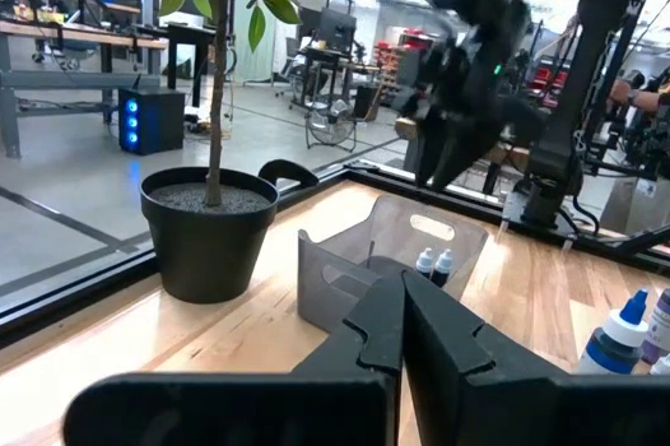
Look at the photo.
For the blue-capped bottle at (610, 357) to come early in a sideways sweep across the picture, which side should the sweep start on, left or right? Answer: right
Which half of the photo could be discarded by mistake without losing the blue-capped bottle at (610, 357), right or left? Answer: left
